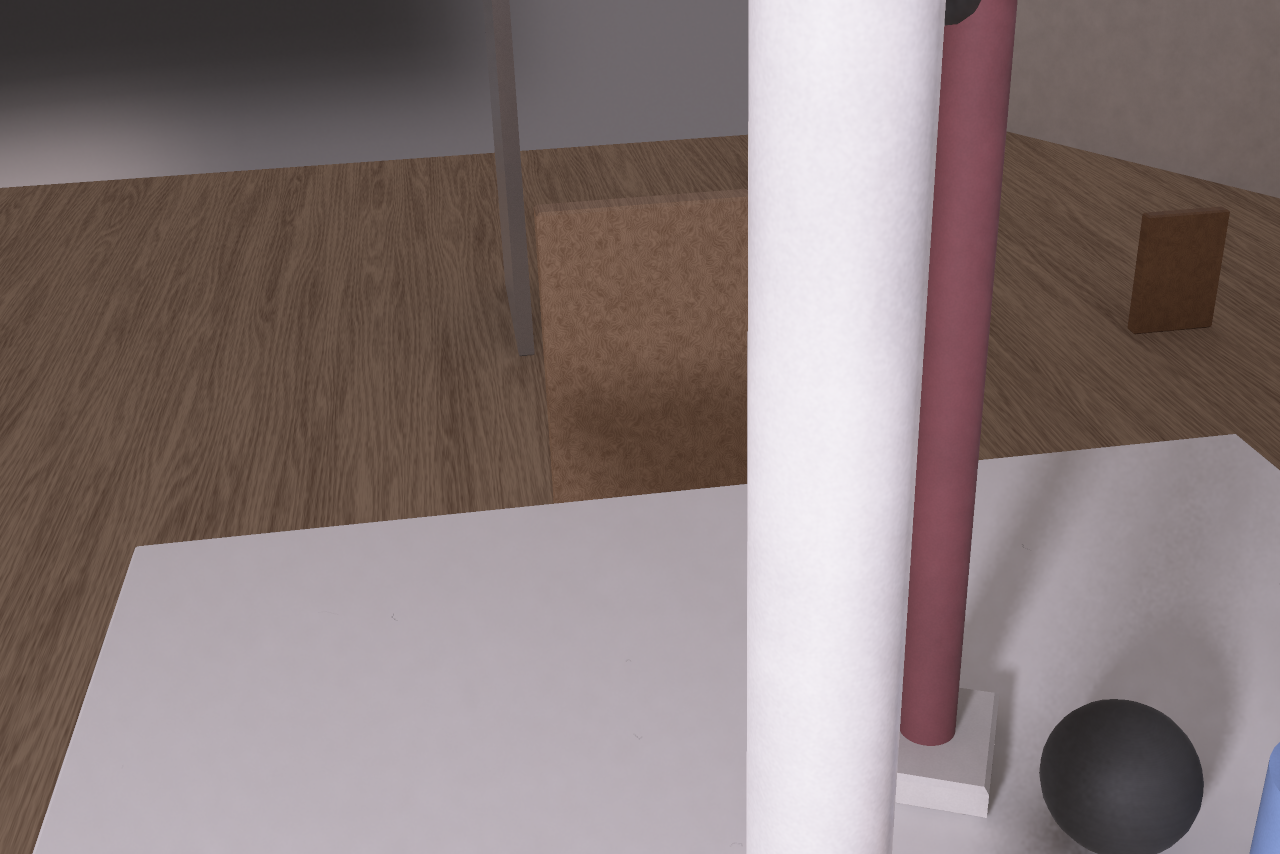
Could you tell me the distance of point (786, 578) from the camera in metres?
0.201

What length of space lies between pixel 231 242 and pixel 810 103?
3.947m

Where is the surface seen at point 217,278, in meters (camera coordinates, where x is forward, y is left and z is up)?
(3.644, 1.106, 0.389)

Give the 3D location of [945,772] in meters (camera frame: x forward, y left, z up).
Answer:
(0.535, -0.117, -0.133)

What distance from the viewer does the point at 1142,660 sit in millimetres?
620

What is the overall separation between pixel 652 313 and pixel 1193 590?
117.3cm

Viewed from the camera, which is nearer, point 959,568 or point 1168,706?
point 959,568

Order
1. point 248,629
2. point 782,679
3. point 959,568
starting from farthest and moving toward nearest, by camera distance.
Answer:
point 248,629 > point 959,568 > point 782,679

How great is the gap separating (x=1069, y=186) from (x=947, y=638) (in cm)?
386.8

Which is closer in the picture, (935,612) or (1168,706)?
(935,612)

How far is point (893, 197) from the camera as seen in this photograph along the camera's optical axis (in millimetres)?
175

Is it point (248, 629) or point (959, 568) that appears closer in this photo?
point (959, 568)

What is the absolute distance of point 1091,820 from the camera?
489mm

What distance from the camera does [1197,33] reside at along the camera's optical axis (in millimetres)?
4034

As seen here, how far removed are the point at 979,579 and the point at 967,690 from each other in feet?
0.370

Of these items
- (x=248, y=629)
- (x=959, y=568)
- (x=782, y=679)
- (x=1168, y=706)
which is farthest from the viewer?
(x=248, y=629)

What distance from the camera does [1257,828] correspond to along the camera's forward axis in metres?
0.472

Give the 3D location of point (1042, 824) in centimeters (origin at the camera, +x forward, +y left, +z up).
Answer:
(52.9, -15.3, -15.1)

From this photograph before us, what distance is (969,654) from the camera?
62.8 cm

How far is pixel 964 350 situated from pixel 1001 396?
2456 millimetres

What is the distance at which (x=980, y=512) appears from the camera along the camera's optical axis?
0.741 meters

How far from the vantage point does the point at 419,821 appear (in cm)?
54.1

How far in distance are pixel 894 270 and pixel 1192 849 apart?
16.37 inches
